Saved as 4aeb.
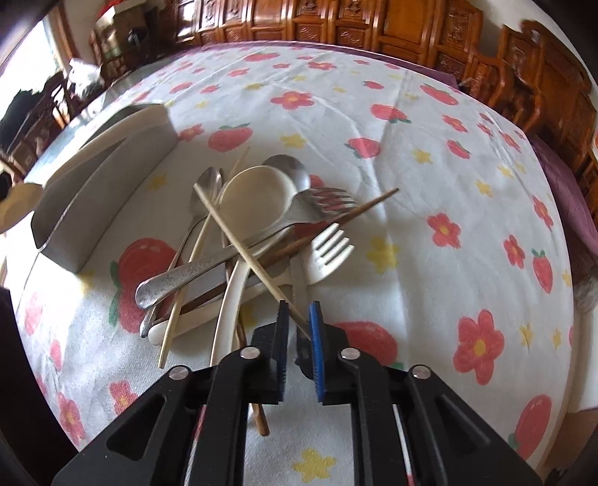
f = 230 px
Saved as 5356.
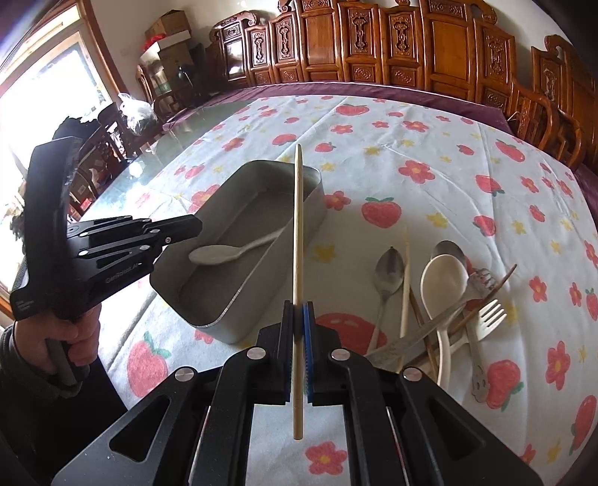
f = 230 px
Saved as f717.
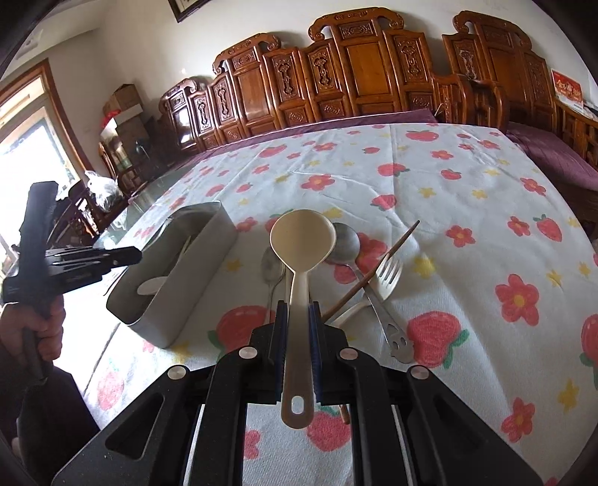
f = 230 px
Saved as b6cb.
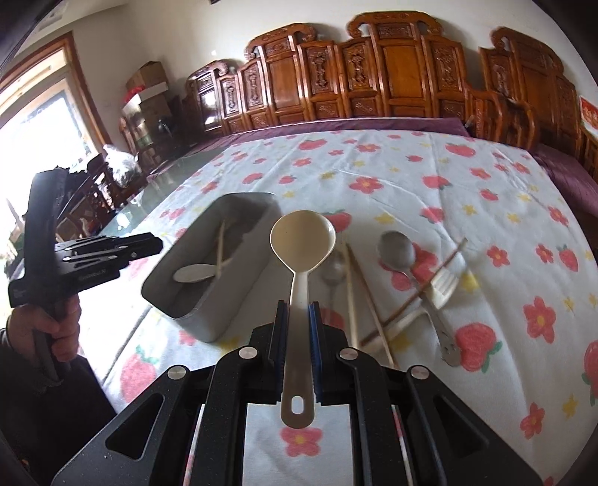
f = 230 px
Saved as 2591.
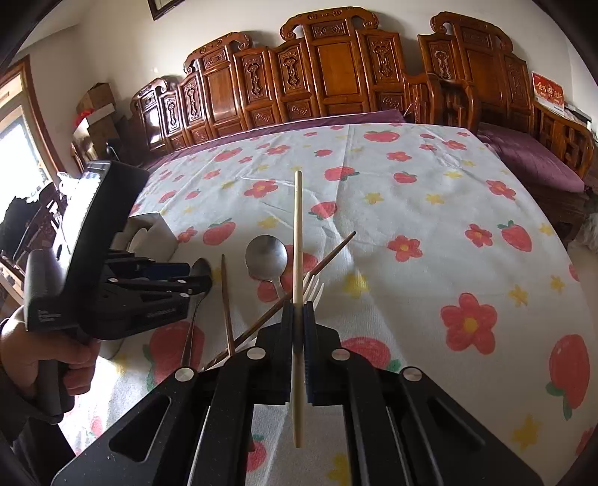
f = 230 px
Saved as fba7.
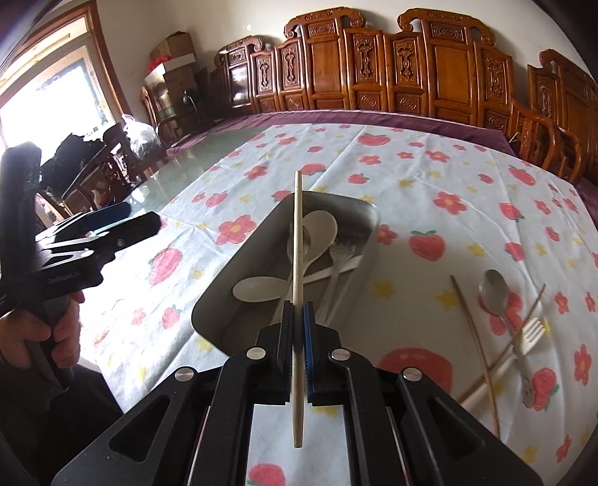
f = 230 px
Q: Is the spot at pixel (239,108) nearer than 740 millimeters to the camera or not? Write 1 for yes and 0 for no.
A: 0
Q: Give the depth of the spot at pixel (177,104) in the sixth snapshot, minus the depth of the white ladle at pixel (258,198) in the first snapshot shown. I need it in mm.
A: 1211
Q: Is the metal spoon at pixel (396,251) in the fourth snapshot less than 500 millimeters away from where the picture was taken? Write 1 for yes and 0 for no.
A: 1
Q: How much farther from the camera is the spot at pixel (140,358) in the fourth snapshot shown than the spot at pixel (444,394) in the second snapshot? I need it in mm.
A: 176
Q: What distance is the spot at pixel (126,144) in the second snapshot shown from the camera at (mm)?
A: 1169
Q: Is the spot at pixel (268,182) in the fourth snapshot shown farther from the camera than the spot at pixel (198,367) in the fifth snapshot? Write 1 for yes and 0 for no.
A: 1
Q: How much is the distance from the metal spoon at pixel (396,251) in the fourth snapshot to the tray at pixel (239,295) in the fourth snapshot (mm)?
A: 182
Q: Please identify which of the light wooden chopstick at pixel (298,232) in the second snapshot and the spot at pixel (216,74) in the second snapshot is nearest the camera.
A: light wooden chopstick at pixel (298,232) in the second snapshot
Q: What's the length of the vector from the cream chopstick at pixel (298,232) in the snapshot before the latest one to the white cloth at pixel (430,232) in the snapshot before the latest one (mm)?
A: 154
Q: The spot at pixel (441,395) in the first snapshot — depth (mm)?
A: 52
